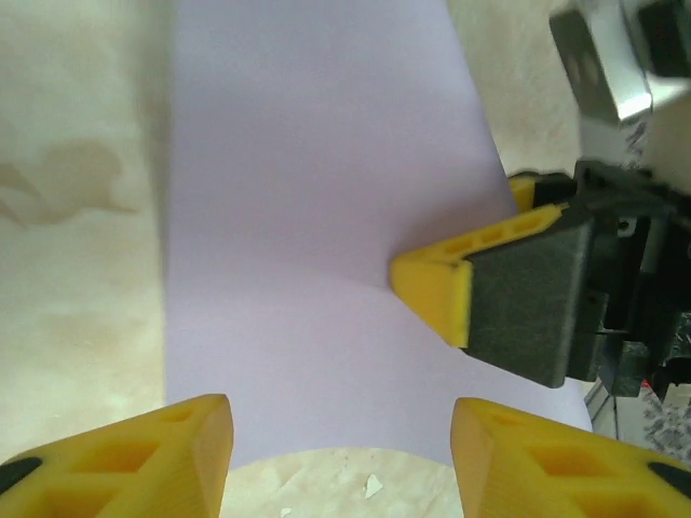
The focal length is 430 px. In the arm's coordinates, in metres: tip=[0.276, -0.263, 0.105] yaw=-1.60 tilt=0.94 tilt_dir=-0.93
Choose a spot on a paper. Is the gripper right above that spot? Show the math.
Paper: pixel (298, 216)
Where the gripper would land: (156, 365)
Offset right in the image ≈ 0.052 m
Offset up in the image ≈ 0.062 m
Image right, in the arm's axes = (cos(yaw), sin(yaw)) = (cos(-1.60), sin(-1.60)) = (-0.029, -1.000)
Image up, in the arm's axes = (-sin(yaw), cos(yaw)) = (1.000, -0.029)
Move = offset right × image right + offset up × image up = 0.052 × (-0.029, -1.000) + 0.062 × (1.000, -0.029) = (0.060, -0.054) m
Target = tip + move = (0.276, -0.263) + (0.060, -0.054) = (0.336, -0.317) m
Distance to move = √(0.060² + (-0.054)²) = 0.081 m
Lined up (within 0.02 m)? 0.081 ≥ 0.02, so no
